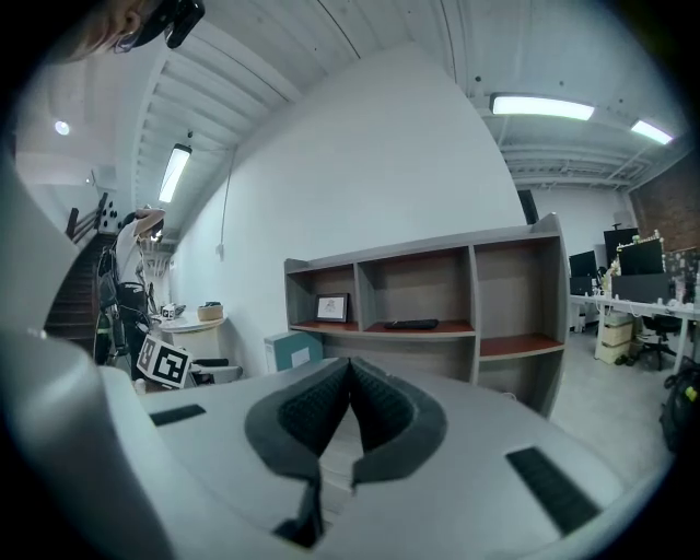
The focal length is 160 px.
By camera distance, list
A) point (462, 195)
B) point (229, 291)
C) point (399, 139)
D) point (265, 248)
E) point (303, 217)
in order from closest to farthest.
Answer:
point (462, 195) < point (399, 139) < point (303, 217) < point (265, 248) < point (229, 291)

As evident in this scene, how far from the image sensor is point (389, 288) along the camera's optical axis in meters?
0.547

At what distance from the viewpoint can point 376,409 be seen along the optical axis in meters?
0.076

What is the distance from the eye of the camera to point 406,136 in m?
0.529

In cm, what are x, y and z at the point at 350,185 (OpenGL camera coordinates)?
(0.3, 38.8, -64.2)

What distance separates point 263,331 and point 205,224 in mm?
1700

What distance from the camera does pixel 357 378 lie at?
9.5 cm

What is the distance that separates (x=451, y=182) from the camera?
462 millimetres

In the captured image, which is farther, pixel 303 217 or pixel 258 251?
pixel 258 251

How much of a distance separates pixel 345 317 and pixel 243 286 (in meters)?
0.853

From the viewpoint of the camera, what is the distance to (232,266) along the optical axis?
112.9 cm

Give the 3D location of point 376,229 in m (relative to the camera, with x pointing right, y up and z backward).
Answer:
(0.099, 0.177, -0.587)

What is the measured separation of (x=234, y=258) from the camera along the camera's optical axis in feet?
3.652

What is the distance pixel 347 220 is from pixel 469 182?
47.0 cm

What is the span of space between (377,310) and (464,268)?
30.6 centimetres

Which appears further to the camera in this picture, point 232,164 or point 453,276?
point 232,164

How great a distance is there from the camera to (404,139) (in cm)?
53.3

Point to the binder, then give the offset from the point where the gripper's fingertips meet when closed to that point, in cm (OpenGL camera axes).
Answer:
(292, 351), offset (-18.7, -20.0, -41.1)
